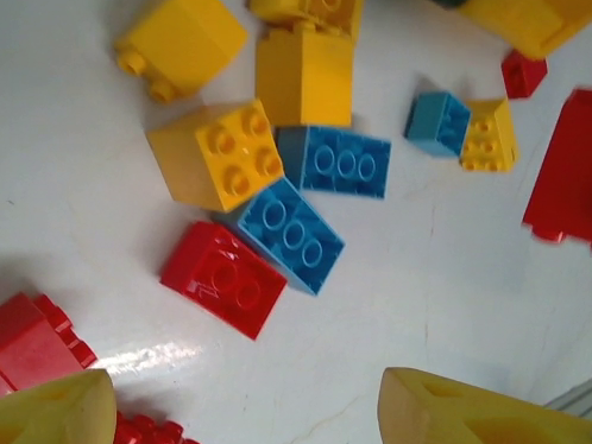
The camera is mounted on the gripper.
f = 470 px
(1) To reach the yellow brick seen at (186, 36), which is stationary, would the blue lego seen at (440, 119) move closer to the camera or farther from the camera?
Solution: Closer
(2) For the blue lego seen at (440, 119) to reach the location of the red lego seen at (212, 267), what distances along the camera's left/right, up/down and forward/back are needed? (in cm)
Solution: 13.0 cm to the left / 7.9 cm down / 8.5 cm back
(3) Retreating from the yellow brick seen at (186, 36): gripper down or up in the image?
Solution: Down
(4) hey, in this photo is the blue lego seen at (440, 119) on the left or right side of the yellow brick seen at (186, 36)?
Solution: Right
